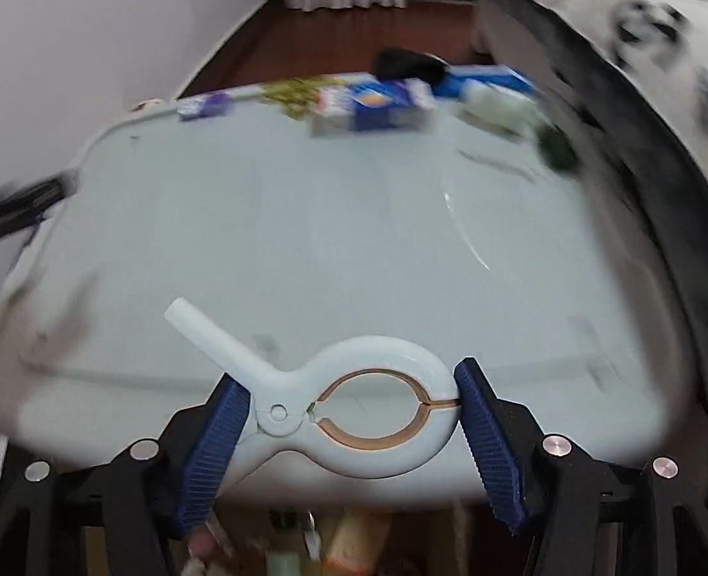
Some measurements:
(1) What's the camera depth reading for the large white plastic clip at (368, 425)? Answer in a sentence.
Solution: In camera coordinates, the large white plastic clip at (368, 425) has a depth of 228mm.
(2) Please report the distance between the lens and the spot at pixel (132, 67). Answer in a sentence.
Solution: The z-distance from the camera to the spot at pixel (132, 67) is 787mm.
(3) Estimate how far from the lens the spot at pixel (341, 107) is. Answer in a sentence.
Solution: Judging by eye, the spot at pixel (341, 107) is 378mm from the camera.
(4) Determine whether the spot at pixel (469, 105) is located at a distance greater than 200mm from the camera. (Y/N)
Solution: Y.
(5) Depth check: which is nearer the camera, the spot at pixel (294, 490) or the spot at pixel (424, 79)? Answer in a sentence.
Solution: Weighing the spot at pixel (294, 490) against the spot at pixel (424, 79) for camera distance, the nearer is the spot at pixel (294, 490).
